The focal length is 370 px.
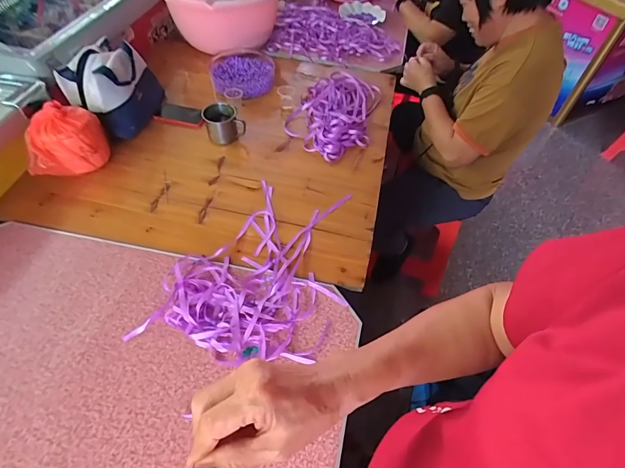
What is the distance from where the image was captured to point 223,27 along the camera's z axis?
1.158 metres

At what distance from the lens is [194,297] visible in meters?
0.703

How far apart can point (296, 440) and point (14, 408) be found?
1.874 ft

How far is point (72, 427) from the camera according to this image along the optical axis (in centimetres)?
59.1

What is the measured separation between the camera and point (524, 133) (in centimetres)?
92.8

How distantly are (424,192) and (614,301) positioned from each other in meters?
0.909

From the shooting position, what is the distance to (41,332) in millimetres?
679

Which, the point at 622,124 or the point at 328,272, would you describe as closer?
the point at 328,272

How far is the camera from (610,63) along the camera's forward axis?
1.694 metres

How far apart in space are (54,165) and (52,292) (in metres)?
0.312

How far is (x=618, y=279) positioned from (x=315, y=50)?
4.216 ft

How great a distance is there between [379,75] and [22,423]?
1.209 metres

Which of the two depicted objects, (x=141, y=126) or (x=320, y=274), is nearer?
(x=320, y=274)

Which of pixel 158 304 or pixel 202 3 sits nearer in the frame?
pixel 158 304

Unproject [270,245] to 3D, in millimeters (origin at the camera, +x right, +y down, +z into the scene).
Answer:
(-88, 25, 806)

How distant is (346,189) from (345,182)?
30mm

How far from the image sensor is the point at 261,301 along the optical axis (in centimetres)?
71.9

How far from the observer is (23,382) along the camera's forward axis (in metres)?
0.629

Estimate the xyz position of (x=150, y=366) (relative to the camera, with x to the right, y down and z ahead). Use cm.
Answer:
(-27.8, 23.0, 65.1)

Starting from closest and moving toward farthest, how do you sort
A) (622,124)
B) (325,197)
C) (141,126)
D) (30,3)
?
(325,197) < (141,126) < (30,3) < (622,124)

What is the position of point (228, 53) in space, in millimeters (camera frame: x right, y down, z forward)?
(-269, -581, 1226)

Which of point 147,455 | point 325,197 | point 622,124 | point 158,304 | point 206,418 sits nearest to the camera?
point 206,418

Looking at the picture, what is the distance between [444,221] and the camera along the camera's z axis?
3.866 ft
